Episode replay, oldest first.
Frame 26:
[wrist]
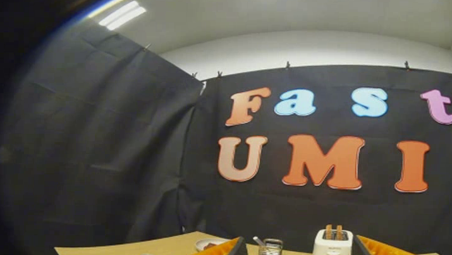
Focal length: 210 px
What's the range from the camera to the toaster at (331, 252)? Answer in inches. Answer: 17.2 inches
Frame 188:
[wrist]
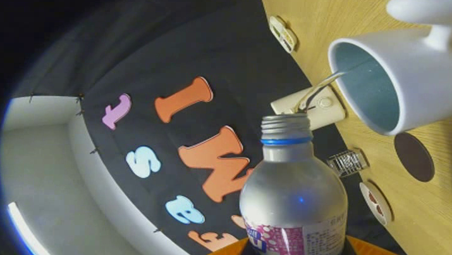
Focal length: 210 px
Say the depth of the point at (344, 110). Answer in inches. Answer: 18.6 inches
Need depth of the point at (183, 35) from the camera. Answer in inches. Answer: 34.6 inches
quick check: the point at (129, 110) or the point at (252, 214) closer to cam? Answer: The point at (252, 214)
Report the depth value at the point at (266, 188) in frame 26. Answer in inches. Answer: 41.7 inches
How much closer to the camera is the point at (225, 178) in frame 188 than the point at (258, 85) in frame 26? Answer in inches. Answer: 16.0 inches
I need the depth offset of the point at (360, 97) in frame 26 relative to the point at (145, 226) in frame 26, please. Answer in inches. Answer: -8.8 inches
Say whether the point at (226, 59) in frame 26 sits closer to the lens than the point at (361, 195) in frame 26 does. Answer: No
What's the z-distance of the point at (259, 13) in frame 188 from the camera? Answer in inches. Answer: 30.7 inches
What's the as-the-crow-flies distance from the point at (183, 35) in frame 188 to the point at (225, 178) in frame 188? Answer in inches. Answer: 32.5 inches
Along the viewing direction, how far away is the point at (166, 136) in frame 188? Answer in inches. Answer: 39.9 inches
